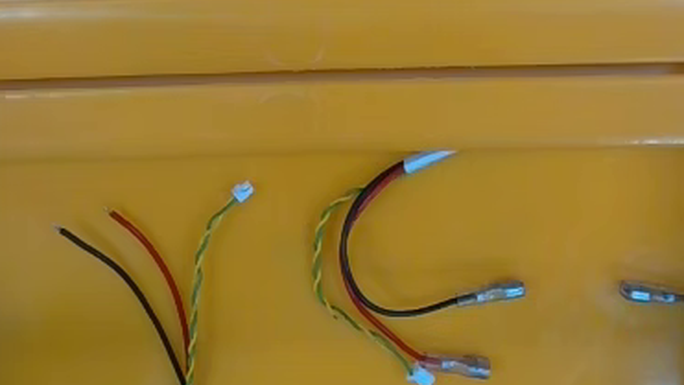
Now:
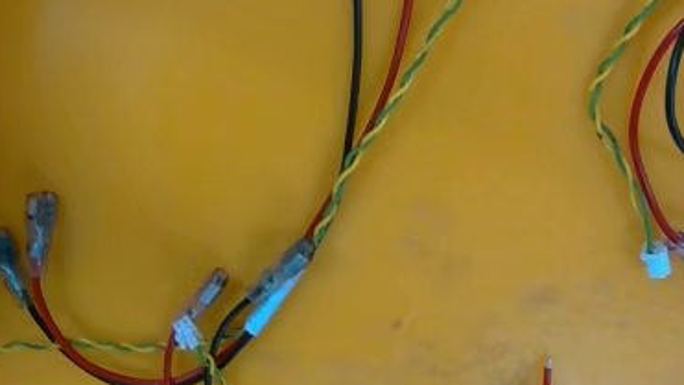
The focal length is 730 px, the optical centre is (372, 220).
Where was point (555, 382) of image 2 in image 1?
out of view
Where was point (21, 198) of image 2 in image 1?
out of view
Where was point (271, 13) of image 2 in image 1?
[94, 325]
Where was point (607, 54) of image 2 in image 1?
[312, 266]
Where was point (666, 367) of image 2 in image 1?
out of view
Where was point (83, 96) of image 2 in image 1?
out of view
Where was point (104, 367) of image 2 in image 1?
out of view
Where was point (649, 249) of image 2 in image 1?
[410, 372]
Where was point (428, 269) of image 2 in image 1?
out of view
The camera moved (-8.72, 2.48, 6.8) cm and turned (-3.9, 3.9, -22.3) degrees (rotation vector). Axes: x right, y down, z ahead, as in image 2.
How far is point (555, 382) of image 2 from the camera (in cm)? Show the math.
In image 1: out of view, so can't triangulate
Estimated depth ≈ 19.6 cm
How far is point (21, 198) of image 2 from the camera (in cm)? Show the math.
In image 1: out of view, so can't triangulate
Estimated depth ≈ 18.6 cm
